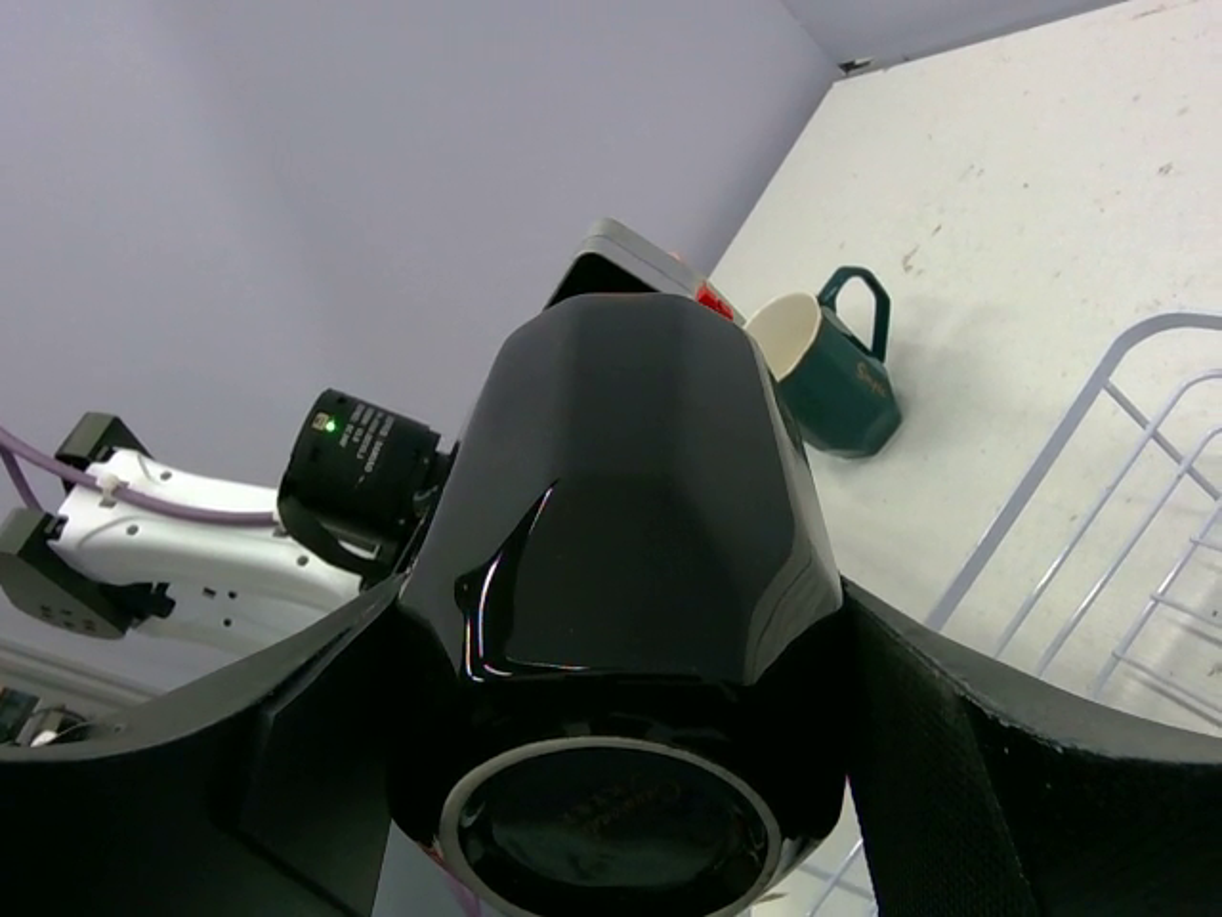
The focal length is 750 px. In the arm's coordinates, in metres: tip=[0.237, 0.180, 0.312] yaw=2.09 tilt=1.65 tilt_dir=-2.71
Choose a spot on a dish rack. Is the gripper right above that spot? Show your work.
Dish rack: pixel (1127, 549)
Going straight down, the gripper lands at: (619, 560)
Offset right in the picture ~ 0.043 m
Offset up in the picture ~ 0.145 m
Picture right, in the arm's axes = (cos(yaw), sin(yaw)) = (cos(2.09), sin(2.09)) = (-0.496, 0.868)
Picture up, in the arm's axes = (-sin(yaw), cos(yaw)) = (-0.868, -0.496)
Move = offset right * picture right + offset up * picture up = 0.043 * (-0.496, 0.868) + 0.145 * (-0.868, -0.496) = (-0.147, -0.035) m
Target = tip + move = (0.237, 0.180) + (-0.147, -0.035) = (0.090, 0.145) m
Length of the move = sqrt((-0.147)**2 + (-0.035)**2) = 0.151 m
Lined up (within 0.02 m)? 0.151 >= 0.02, so no
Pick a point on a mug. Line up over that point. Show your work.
Mug: pixel (833, 381)
Going straight down, the gripper lands at: (619, 560)
Offset right in the picture ~ -0.041 m, after correcting for the viewing angle (in raw pixels, the point is right of the landing spot)
Offset up in the picture ~ 0.295 m
Picture right, in the arm's axes = (cos(yaw), sin(yaw)) = (cos(2.09), sin(2.09)) = (-0.496, 0.868)
Picture up, in the arm's axes = (-sin(yaw), cos(yaw)) = (-0.868, -0.496)
Move = offset right * picture right + offset up * picture up = -0.041 * (-0.496, 0.868) + 0.295 * (-0.868, -0.496) = (-0.236, -0.182) m
Target = tip + move = (0.237, 0.180) + (-0.236, -0.182) = (0.001, -0.002) m
Length of the move = sqrt((-0.236)**2 + (-0.182)**2) = 0.298 m
Already lined up (within 0.02 m)? 0.298 >= 0.02, so no
